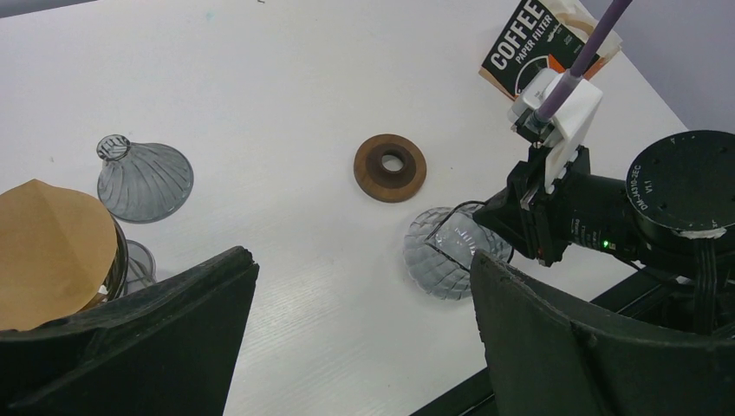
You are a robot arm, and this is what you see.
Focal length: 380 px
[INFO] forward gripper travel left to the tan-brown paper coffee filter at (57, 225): 2.5 inches
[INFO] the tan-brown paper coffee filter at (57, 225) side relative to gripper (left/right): Left
